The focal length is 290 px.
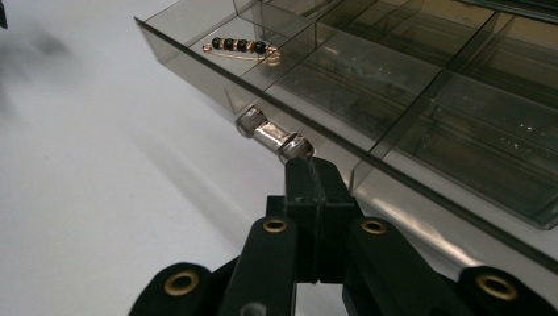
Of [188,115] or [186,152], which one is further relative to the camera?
[188,115]

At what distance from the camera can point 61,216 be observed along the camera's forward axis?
0.193 metres

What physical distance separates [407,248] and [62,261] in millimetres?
199

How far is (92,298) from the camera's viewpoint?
6.21 inches

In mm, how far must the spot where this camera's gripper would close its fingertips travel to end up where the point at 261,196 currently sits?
81

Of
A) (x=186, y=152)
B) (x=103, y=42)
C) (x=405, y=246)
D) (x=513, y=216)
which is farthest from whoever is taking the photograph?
(x=103, y=42)

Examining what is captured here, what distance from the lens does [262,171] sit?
0.659 ft

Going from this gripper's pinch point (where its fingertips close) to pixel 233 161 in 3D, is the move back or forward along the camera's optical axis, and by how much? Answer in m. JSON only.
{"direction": "forward", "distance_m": 0.096}

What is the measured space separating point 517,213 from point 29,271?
0.288 meters

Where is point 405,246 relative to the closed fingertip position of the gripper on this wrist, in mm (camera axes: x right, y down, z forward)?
(19, 13, -50)

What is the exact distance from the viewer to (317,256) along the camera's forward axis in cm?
7.7

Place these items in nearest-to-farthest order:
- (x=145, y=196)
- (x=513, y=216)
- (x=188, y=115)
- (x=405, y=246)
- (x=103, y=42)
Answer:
(x=405, y=246), (x=513, y=216), (x=145, y=196), (x=188, y=115), (x=103, y=42)

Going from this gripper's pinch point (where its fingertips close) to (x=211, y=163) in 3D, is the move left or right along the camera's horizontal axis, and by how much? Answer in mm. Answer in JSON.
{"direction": "left", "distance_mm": 58}

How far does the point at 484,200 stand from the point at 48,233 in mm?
275

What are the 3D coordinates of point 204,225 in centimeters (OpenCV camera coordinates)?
(-4.6, 4.3, 17.9)

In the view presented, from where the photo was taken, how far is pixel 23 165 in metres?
0.226

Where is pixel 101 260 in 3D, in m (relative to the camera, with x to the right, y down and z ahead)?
(-0.107, 0.062, 0.171)

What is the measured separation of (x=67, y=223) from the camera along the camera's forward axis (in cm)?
18.9

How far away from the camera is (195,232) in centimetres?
17.7

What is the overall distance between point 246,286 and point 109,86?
29.7cm

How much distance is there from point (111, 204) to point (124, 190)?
13 mm

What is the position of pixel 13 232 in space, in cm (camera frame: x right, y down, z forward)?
(-17.6, 4.9, 18.9)

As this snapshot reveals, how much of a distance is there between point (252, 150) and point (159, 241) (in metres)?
0.087

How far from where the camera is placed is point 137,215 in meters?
0.188

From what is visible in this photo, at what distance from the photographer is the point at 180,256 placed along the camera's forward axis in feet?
0.552

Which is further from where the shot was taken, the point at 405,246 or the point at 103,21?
the point at 103,21
